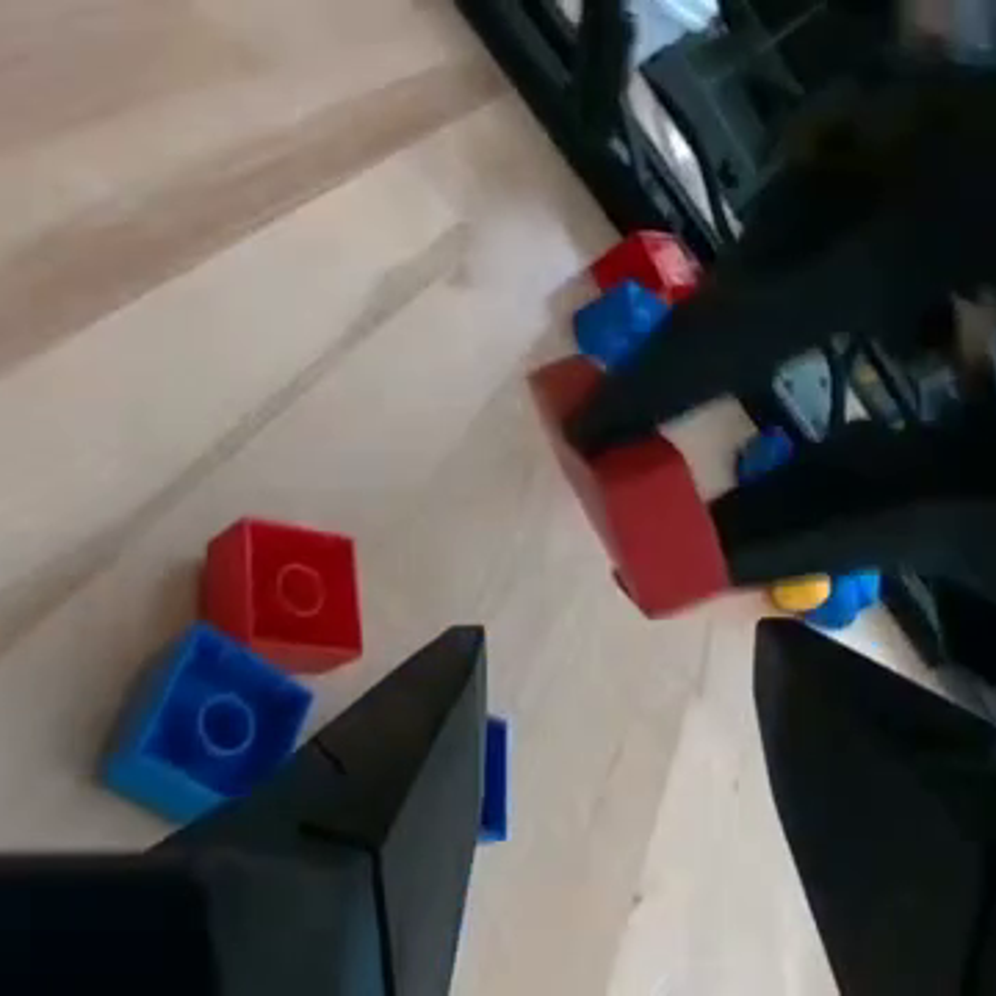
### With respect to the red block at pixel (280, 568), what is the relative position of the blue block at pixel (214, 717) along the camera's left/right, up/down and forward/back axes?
0.008 metres to the left, 0.030 metres down, 0.024 metres back

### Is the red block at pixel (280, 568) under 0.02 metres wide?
no

